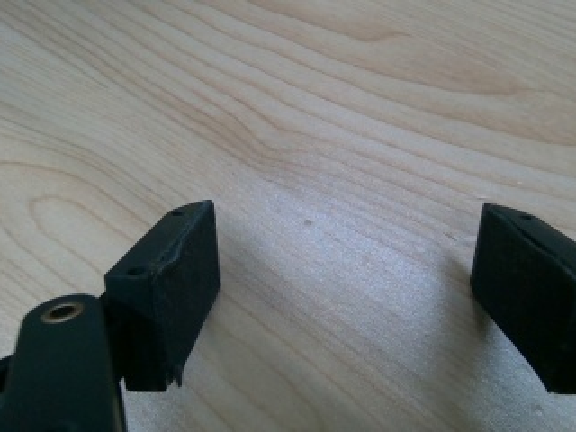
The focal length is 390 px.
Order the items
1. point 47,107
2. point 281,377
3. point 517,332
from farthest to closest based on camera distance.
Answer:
point 47,107 → point 281,377 → point 517,332

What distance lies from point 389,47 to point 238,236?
9.4 cm

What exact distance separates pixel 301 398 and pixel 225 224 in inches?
2.01

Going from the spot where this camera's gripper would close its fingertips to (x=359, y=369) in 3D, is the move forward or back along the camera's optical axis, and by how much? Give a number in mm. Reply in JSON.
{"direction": "back", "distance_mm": 18}

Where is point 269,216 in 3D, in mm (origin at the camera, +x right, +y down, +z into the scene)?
(-5, 0, 115)

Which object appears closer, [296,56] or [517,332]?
[517,332]

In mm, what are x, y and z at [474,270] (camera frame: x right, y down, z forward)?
(49, 15, 100)

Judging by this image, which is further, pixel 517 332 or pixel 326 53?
pixel 326 53

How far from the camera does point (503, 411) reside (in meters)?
0.087

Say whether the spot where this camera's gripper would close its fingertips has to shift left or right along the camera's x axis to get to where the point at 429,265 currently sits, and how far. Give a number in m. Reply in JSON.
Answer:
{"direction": "right", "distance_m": 0.022}

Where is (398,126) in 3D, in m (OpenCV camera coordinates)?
(0.037, -0.030, 0.127)

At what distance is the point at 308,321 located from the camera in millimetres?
100

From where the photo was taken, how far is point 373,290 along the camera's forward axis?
0.102m

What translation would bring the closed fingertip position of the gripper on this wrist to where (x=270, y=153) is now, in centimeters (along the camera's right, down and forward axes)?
(-2.2, -2.6, 1.4)

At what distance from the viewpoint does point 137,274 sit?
66mm

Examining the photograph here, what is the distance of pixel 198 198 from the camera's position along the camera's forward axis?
0.119 meters

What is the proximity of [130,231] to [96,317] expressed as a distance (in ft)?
0.182

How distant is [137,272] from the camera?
0.066 metres

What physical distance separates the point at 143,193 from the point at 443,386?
0.321 feet

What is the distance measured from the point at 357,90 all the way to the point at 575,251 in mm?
90

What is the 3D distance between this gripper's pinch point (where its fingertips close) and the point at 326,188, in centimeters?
1.7

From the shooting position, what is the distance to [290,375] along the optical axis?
0.308 feet

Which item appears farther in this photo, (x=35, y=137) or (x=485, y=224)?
(x=35, y=137)

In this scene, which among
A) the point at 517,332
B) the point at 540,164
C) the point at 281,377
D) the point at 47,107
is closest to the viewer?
the point at 517,332

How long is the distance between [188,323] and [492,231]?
0.213 feet

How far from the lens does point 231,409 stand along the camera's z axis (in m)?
0.091

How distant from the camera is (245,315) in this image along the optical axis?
0.332 feet
